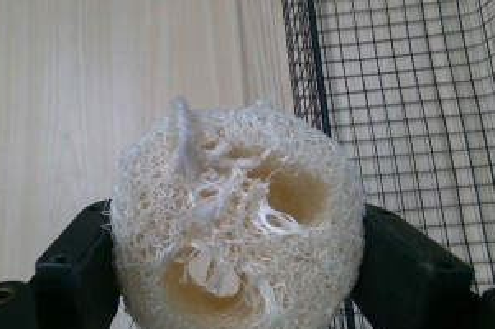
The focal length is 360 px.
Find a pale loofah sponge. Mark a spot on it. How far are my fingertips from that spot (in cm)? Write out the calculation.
Where the fingertips would meet: pixel (226, 216), depth ≈ 11.2 cm
Pale loofah sponge: pixel (235, 209), depth ≈ 7.7 cm
Forward = object depth - fingertip depth = 7.7 - 11.2 = -3.5 cm
Right of the fingertips ≈ -0.1 cm
Down from the fingertips ≈ -0.3 cm
Total distance = sqrt(forward^2 + right^2 + down^2) = sqrt((-3.5)^2 + (-0.1)^2 + (-0.3)^2) = 3.5 cm
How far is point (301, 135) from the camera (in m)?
0.08
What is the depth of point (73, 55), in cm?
28.7
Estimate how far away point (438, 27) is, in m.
0.27
